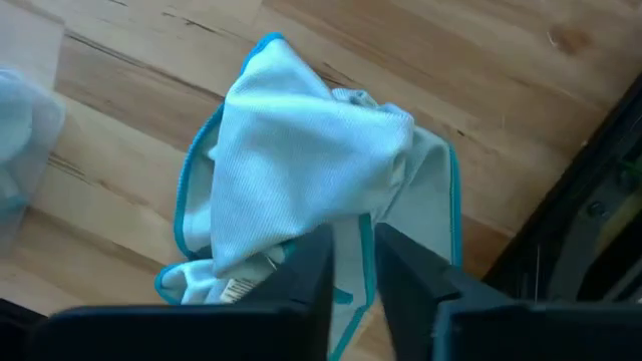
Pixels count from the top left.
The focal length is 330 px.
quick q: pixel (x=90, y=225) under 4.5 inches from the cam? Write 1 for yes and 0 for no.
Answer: 0
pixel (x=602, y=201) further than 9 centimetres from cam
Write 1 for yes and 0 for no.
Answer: 1
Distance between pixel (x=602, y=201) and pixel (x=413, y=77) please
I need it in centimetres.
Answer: 13.3 centimetres.
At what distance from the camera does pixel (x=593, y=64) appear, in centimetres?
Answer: 18.7 centimetres.
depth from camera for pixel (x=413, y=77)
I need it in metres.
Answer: 0.194 metres.
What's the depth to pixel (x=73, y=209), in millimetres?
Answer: 229 millimetres.
